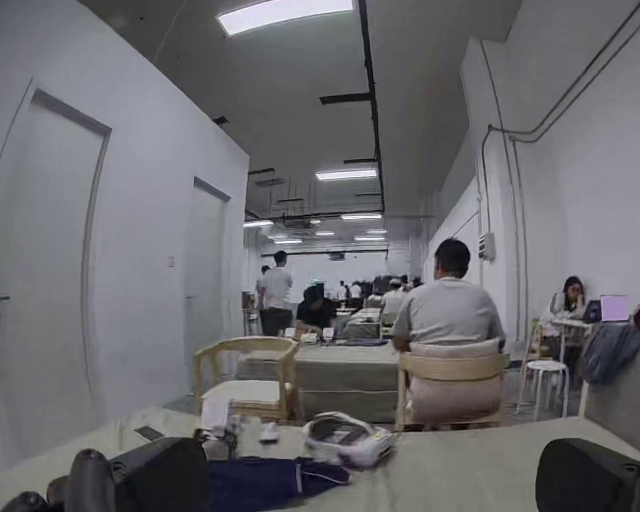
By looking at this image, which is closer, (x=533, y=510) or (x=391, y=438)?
(x=533, y=510)

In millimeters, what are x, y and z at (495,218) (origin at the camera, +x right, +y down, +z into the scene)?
(2417, -617, 3556)

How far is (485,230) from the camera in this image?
3.972 meters

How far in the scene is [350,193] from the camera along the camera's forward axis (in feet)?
27.624

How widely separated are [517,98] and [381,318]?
14.249ft

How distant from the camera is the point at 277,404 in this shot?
1.340 m

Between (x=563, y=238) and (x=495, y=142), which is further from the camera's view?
(x=495, y=142)

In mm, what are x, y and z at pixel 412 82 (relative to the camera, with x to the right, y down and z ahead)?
(1716, -3685, 5210)

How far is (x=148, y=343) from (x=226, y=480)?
2104mm

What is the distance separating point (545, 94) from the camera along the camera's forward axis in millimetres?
2712

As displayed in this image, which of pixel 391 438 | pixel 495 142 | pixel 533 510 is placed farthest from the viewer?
pixel 495 142

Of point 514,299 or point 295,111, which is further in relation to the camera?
point 295,111

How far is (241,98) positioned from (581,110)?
612.7 centimetres

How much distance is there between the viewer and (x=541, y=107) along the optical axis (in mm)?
2876

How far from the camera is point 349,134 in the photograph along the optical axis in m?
7.400

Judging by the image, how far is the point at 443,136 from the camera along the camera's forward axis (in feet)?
22.620

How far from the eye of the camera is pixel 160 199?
2.495 meters

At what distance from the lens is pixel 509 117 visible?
11.197ft

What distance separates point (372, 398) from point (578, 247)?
2.782 meters

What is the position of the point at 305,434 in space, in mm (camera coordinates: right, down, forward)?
(-67, 577, 830)

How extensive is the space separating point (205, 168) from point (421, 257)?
6080 mm

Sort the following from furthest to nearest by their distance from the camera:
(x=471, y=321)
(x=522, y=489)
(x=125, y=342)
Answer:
(x=125, y=342)
(x=471, y=321)
(x=522, y=489)

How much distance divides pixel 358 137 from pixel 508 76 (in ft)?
14.592
